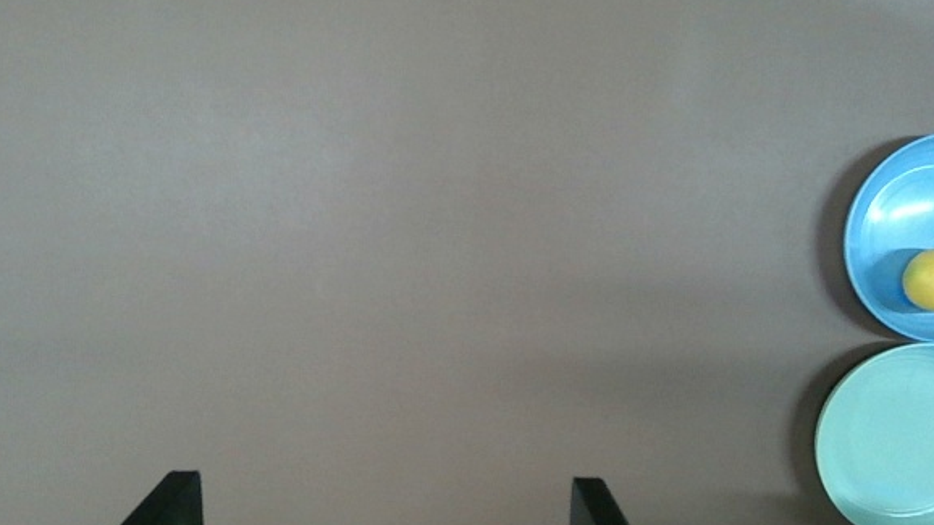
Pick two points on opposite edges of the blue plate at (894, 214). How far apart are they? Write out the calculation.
Real span ≈ 16.1 cm
Edges: (891, 155), (891, 327)
Apparent span = 327 − 155 = 172 px
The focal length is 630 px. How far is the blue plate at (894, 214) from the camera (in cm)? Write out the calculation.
Distance = focal length × real span ÷ apparent span = 630 × 16.1 ÷ 172 = 59.0 cm
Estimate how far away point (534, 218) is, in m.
0.607
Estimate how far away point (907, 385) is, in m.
0.605
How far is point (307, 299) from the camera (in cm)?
61.9
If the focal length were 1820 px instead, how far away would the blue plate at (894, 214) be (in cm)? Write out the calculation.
Distance = focal length × real span ÷ apparent span = 1820 × 16.1 ÷ 172 = 170.4 cm
